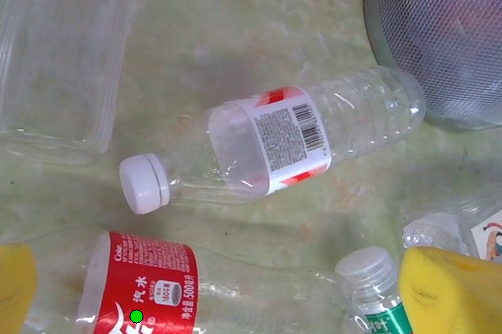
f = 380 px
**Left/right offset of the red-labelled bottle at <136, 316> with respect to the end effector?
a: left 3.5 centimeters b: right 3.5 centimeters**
a

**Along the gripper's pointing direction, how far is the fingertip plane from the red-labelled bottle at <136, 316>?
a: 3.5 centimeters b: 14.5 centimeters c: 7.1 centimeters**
a

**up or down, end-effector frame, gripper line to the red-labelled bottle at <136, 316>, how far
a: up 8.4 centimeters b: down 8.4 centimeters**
b

